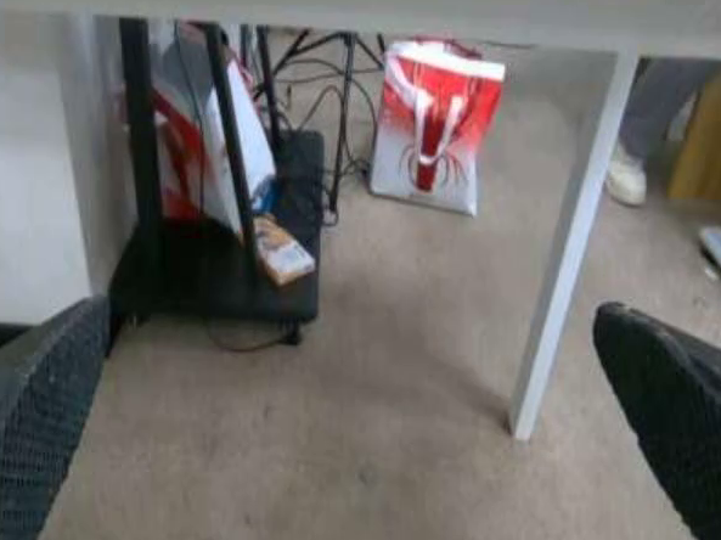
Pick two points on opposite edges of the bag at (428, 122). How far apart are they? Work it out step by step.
Physical size ≈ 26.4 cm
Edges: (381, 112), (485, 134)
Size in the image = √((485 − 381)² + (134 − 112)²) = 106 px
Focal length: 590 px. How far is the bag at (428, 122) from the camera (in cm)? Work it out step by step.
Distance from the camera = focal length × physical size ÷ size in the image = 590 × 26.4 ÷ 106 = 146.9 cm
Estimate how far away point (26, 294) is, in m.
1.110
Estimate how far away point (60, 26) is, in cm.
90.9
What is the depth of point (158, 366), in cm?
115.0
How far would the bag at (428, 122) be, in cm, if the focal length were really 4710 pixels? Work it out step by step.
Distance from the camera = focal length × physical size ÷ size in the image = 4710 × 26.4 ÷ 106 = 1173.1 cm
